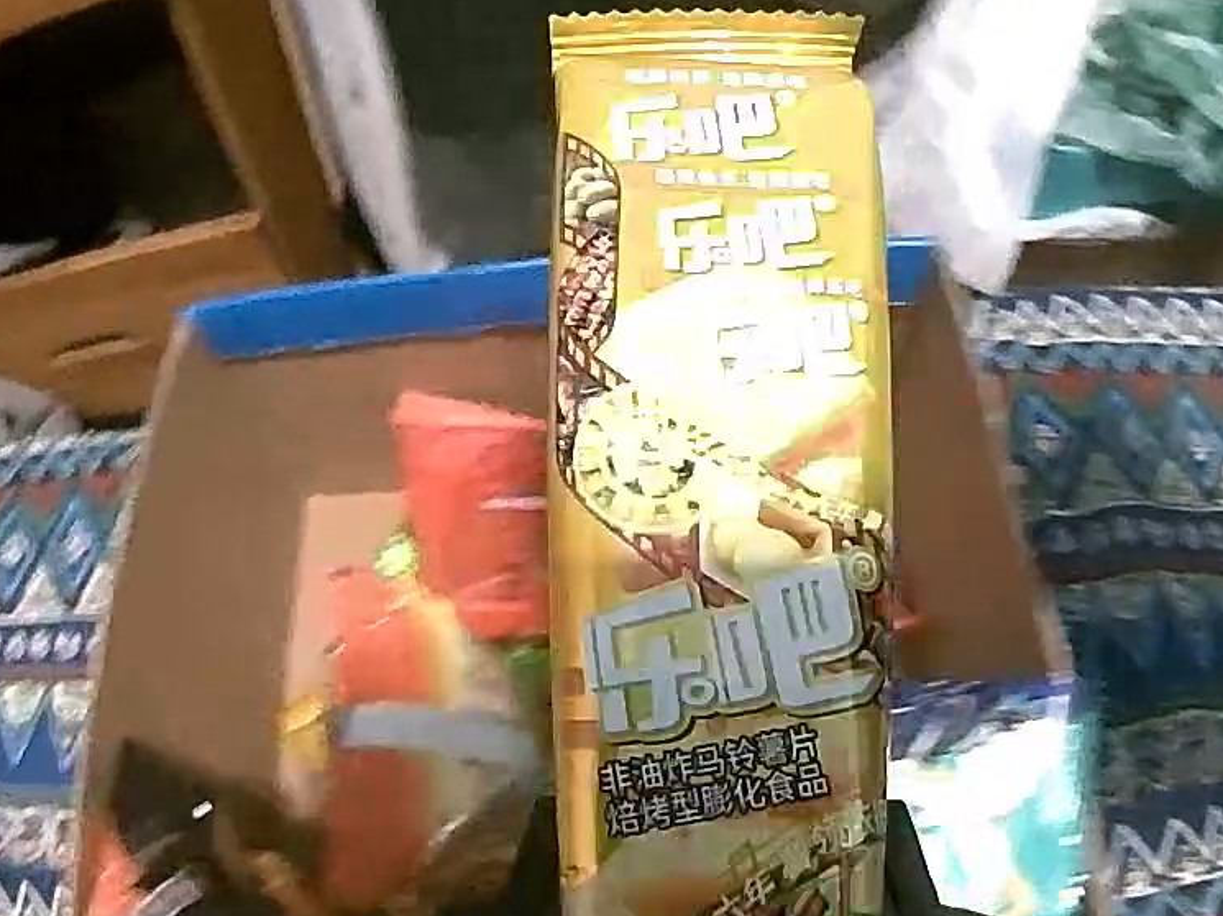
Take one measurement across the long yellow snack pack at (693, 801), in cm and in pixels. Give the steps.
Real span ≈ 3.3 cm
Edge pixels: (558, 802), (883, 800)
Apparent span = sqrt((883 - 558)^2 + (802 - 800)^2) = 325 px
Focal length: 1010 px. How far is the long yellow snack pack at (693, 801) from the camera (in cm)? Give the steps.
Depth = focal length * real span / apparent span = 1010 * 3.3 / 325 = 10.3 cm
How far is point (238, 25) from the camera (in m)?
0.550
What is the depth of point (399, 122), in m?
0.555
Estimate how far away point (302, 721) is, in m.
0.319
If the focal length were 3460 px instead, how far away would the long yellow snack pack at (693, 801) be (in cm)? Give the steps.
Depth = focal length * real span / apparent span = 3460 * 3.3 / 325 = 35.1 cm
